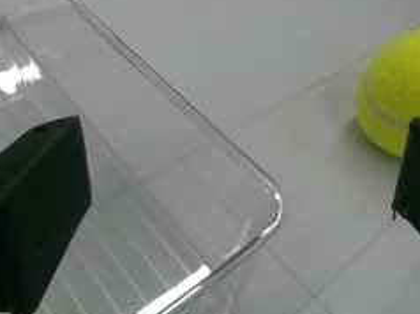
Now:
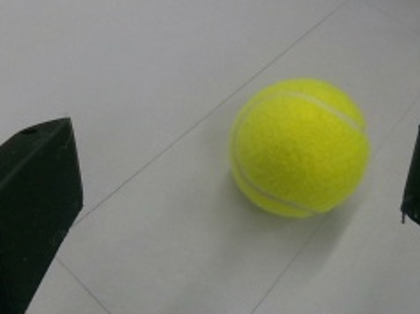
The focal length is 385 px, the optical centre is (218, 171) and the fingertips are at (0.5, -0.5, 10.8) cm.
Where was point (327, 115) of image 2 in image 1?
out of view
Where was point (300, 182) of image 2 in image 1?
out of view
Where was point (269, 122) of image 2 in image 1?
[408, 54]
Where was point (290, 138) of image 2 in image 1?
out of view
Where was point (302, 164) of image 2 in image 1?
out of view
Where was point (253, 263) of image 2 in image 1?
[373, 199]
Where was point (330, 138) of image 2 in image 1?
out of view
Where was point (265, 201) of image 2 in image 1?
[395, 134]
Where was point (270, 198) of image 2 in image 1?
[403, 127]
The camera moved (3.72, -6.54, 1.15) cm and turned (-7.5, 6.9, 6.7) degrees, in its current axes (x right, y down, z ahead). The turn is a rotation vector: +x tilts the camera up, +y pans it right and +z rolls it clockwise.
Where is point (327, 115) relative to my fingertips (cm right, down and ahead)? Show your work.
Match in image 1: out of view, so can't triangulate
Depth by eye: about 16.2 cm
Right of the camera = (x - centre x) * depth / focal length = (327 - 218) * 16.2 / 385 = 4.6 cm
Down from the camera = (y - centre y) * depth / focal length = (115 - 171) * 16.2 / 385 = -2.4 cm
Offset = (right, down, depth) - fingertips = (4.6, -2.4, 16.2) - (0.5, -0.5, 10.8) = (4.1, -1.9, 5.4) cm
If I closed now, would that point be between the fingertips? no
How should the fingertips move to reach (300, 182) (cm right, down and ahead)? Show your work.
Match in image 1: out of view, so can't triangulate
Depth by eye: about 16.2 cm
Right of the camera = (x - centre x) * depth / focal length = (300 - 218) * 16.2 / 385 = 3.5 cm
Down from the camera = (y - centre y) * depth / focal length = (182 - 171) * 16.2 / 385 = 0.5 cm
Offset = (right, down, depth) - fingertips = (3.5, 0.5, 16.2) - (0.5, -0.5, 10.8) = (3.0, 1.0, 5.4) cm
If I closed now, would that point be between the fingertips? no
